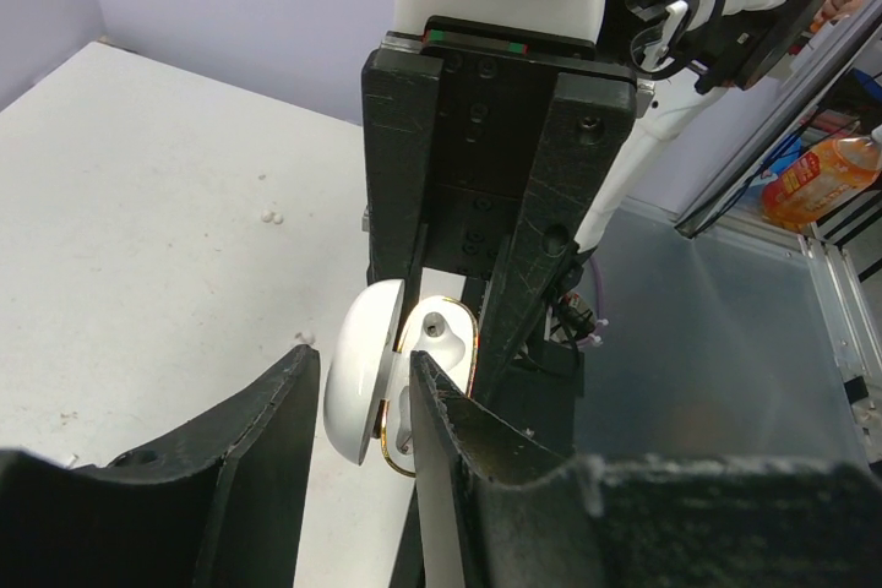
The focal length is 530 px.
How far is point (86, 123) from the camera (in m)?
0.764
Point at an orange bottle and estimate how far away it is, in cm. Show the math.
Position in the image: (834, 170)
Endpoints: (817, 145), (850, 198)
Apparent size = sqrt((850 - 817)^2 + (198 - 145)^2) = 62 px
Physical size ≈ 10.4 cm
Depth = focal length * physical size / apparent size = 530 * 10.4 / 62 = 88.9 cm
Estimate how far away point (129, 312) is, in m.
0.601
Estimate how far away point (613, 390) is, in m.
0.652
